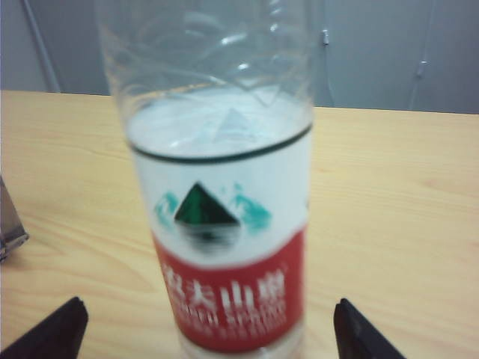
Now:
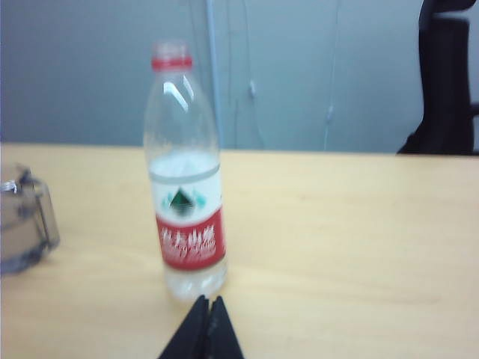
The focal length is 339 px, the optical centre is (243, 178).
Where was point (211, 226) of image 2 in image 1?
[277, 273]
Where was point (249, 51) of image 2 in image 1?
out of view
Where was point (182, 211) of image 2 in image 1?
[206, 234]
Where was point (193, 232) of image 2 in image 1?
[232, 285]
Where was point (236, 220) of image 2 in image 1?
[315, 216]
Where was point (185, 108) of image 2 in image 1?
out of view
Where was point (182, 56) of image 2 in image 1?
out of view
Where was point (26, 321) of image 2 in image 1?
out of view
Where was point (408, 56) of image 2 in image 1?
out of view
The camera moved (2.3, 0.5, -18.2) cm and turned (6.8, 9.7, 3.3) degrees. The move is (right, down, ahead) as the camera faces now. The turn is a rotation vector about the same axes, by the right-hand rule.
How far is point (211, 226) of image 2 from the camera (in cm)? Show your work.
Match in image 1: (277, 273)
Lens distortion: small
With the camera's turn undone = (277, 273) rotated by (-6.8, -9.7, -3.3) degrees = (226, 317)
Disparity in y = 317 - 226 = 91 px
Pixels from centre = 317 - 178 = 139 px
Depth = (focal length * move down - pixels from centre * move ahead) / disparity = (339 * 0.5 - 139 * (-18.2)) / 91 = (169.5 - (-2529.8)) / 91 = 2699.3 / 91 = 29.7 cm
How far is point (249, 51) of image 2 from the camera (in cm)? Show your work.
Match in image 1: out of view, so can't triangulate
Depth by eye ~ 177.2 cm
